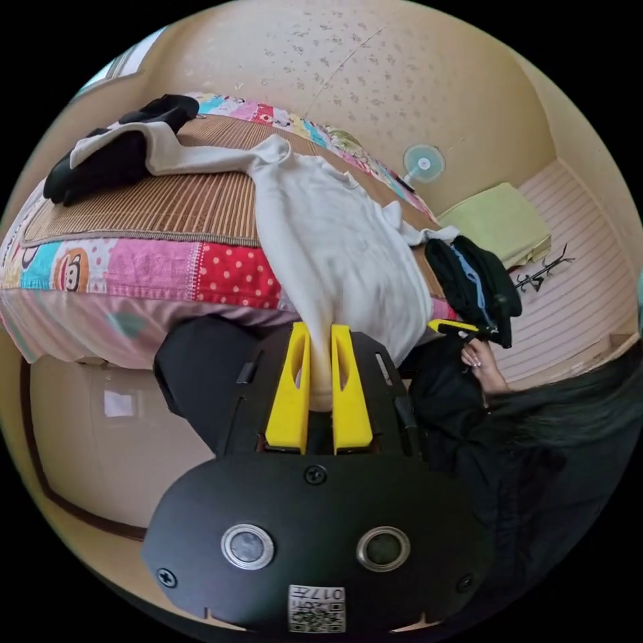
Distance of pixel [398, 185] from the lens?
Around 1496 mm.
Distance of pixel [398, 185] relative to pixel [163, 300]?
Around 2132 mm.
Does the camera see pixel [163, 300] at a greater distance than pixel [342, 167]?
Nope.
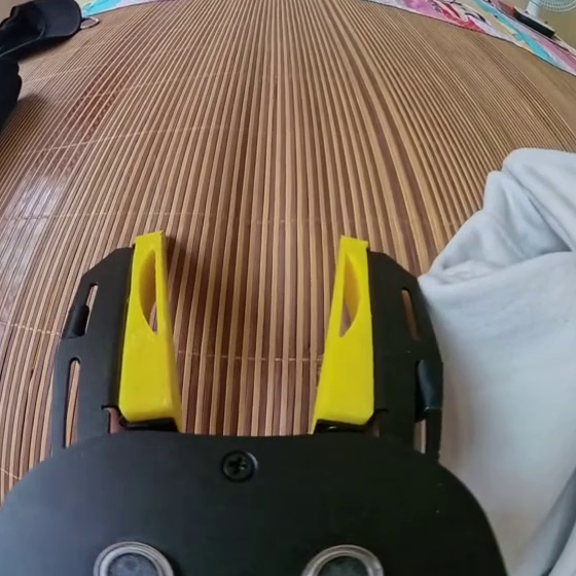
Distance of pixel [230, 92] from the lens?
Around 307 mm.
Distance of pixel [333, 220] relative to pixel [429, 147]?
Around 173 mm.
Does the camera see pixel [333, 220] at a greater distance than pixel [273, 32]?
Nope.
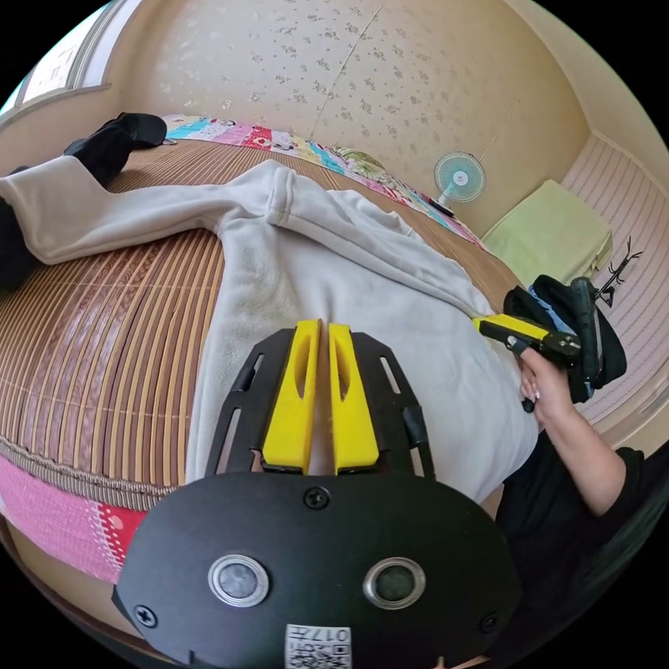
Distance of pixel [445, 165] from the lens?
Around 1427 mm.
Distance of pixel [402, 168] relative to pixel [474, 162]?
Around 675 mm.
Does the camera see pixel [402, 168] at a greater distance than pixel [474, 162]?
Yep.
